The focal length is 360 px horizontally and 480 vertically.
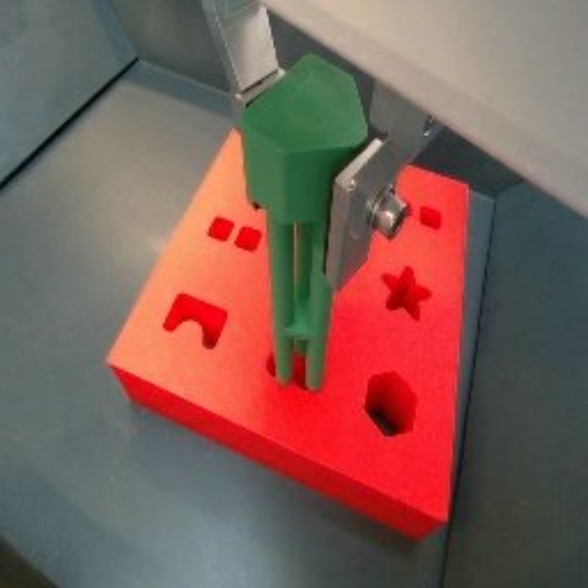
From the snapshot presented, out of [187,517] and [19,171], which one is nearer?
[187,517]

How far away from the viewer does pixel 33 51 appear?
16.48 inches

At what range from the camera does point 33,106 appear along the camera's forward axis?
1.353 feet

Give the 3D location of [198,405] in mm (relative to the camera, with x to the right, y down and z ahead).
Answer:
(-57, 54, 231)

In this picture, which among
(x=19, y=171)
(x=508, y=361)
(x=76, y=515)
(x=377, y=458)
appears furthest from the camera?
(x=19, y=171)

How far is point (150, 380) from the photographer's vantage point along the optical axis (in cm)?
23.7

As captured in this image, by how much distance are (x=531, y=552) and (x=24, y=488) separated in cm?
33.0

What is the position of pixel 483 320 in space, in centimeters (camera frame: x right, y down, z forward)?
(17.2, 1.7, 31.2)

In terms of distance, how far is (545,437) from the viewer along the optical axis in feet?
0.746

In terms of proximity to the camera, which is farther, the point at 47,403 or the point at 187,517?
the point at 47,403

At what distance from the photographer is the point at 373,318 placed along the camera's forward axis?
262mm

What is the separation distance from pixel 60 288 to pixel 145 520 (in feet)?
0.608

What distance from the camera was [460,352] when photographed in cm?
30.5

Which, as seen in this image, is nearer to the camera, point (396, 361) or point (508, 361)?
point (396, 361)

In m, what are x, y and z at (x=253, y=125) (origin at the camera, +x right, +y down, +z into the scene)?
(-0.011, -0.043, 0.121)

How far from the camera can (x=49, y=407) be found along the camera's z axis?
0.917 feet

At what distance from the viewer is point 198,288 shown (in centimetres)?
27.1

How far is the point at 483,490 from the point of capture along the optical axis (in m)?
0.237

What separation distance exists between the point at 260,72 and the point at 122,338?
0.179 m

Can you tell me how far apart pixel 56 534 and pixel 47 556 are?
1.0 cm

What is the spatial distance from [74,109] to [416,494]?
1.597ft

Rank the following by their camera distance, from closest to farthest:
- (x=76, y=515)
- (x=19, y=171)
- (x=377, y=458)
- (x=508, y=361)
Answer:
(x=377, y=458)
(x=76, y=515)
(x=508, y=361)
(x=19, y=171)

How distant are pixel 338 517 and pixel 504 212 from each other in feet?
0.934
